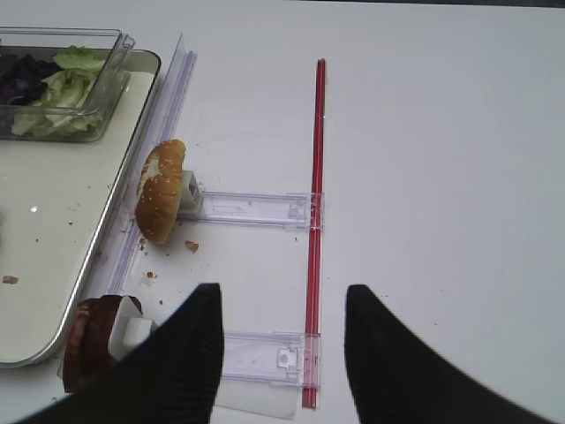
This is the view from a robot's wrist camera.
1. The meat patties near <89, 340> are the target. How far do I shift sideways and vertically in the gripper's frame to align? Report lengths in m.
Left by 0.125m / down by 0.115m
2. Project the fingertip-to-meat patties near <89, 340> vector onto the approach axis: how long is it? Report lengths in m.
0.130m
